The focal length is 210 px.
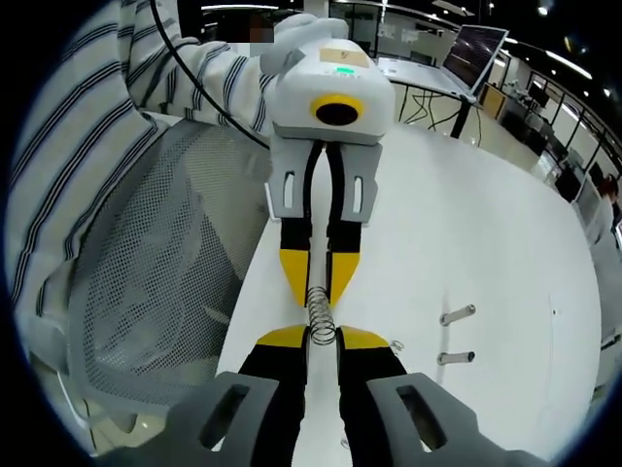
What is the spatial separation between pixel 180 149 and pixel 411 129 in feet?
1.726

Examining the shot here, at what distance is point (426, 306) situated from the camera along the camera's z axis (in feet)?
0.736

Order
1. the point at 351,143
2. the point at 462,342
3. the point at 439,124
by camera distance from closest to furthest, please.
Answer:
the point at 351,143
the point at 462,342
the point at 439,124

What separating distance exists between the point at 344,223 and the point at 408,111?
0.918 m

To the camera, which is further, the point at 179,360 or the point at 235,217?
the point at 235,217

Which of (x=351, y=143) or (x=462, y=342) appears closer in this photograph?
(x=351, y=143)

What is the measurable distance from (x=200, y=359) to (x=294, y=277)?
19.3 cm

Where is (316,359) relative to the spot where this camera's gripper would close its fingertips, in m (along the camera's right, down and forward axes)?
(-0.007, 0.071, 0.071)

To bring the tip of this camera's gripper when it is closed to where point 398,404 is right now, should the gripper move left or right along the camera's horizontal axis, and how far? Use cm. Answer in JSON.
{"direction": "right", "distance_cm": 1.9}

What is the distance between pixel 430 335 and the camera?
205 mm

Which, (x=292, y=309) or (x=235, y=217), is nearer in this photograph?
(x=292, y=309)

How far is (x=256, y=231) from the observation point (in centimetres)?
31.7

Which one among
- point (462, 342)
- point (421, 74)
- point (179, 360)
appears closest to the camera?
point (179, 360)

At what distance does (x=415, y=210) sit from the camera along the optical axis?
305mm

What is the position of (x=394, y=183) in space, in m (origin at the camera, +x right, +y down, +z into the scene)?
(0.132, -0.096, 0.338)

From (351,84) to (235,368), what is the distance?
26.8 centimetres

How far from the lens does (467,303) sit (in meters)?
0.222

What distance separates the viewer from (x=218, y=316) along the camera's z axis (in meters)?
0.243

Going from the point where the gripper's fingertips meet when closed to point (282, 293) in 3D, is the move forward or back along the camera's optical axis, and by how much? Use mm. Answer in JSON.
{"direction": "forward", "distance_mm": 113}

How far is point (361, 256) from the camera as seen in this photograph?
0.264m

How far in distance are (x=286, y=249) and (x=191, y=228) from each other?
15.8 centimetres

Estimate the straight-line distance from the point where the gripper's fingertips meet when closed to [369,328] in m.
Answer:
0.112

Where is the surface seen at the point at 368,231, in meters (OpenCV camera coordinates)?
(0.070, -0.009, 0.284)

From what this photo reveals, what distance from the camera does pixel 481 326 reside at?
20.1 centimetres

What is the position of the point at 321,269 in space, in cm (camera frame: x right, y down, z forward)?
(0.2, 4.0, 25.5)

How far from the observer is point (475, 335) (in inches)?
7.72

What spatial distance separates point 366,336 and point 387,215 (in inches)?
9.26
